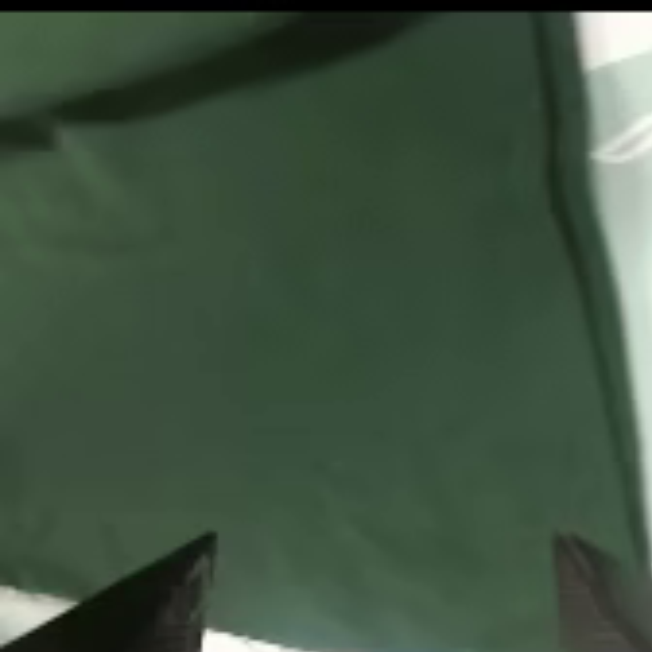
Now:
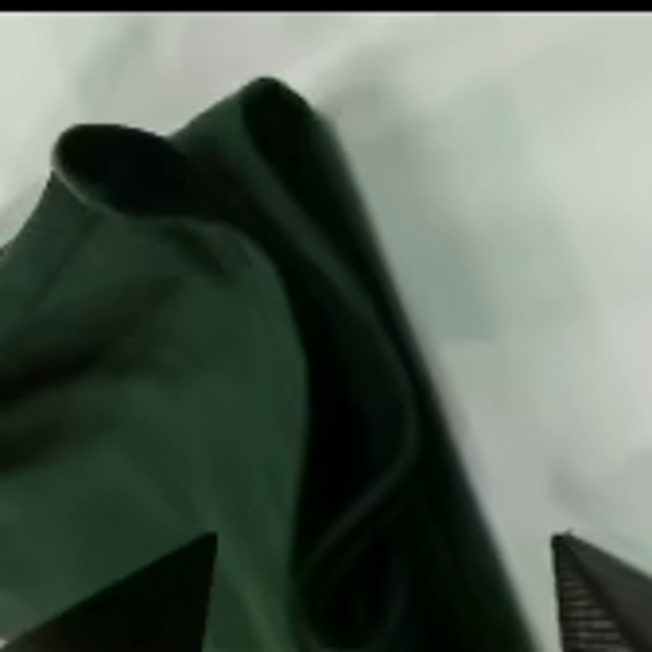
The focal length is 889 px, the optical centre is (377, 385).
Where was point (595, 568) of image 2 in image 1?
on the gripper
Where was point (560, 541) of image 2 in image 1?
on the gripper
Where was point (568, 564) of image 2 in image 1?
on the gripper
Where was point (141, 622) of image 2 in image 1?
on the gripper
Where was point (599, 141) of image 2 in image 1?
out of view
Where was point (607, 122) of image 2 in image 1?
out of view
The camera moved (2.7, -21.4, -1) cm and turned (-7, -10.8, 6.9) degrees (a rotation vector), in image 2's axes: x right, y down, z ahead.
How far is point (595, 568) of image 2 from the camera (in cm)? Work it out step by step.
Match in image 1: it moves with the camera, so can't triangulate
Depth ≈ 17.4 cm
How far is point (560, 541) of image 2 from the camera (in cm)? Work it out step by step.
Match in image 1: it moves with the camera, so can't triangulate
Depth ≈ 19.2 cm
